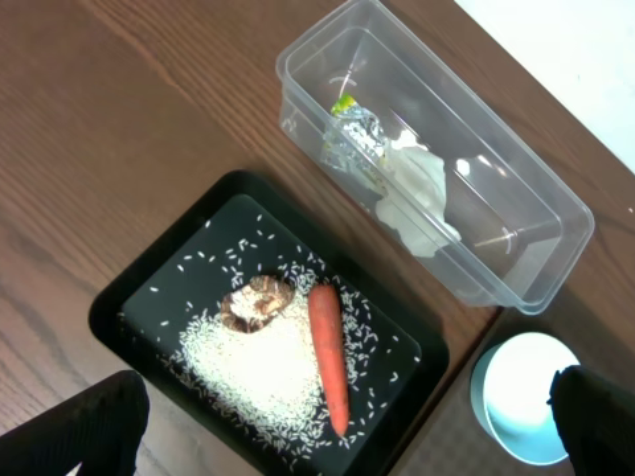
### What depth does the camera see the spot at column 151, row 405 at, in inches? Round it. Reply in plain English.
In camera coordinates, the spot at column 151, row 405 has a depth of 15 inches.

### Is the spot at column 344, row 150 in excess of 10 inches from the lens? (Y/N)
Y.

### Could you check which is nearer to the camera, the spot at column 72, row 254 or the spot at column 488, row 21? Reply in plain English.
Of the spot at column 488, row 21 and the spot at column 72, row 254, the one nearer the lens is the spot at column 72, row 254.

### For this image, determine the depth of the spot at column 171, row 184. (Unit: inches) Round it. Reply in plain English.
The distance from the camera to the spot at column 171, row 184 is 17 inches.

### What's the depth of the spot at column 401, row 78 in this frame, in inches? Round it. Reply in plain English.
The z-distance from the camera to the spot at column 401, row 78 is 17 inches.

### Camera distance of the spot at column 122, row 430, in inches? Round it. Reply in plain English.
The range from the camera to the spot at column 122, row 430 is 3 inches.

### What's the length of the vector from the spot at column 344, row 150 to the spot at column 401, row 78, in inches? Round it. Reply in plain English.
From the spot at column 344, row 150 to the spot at column 401, row 78 it is 5 inches.

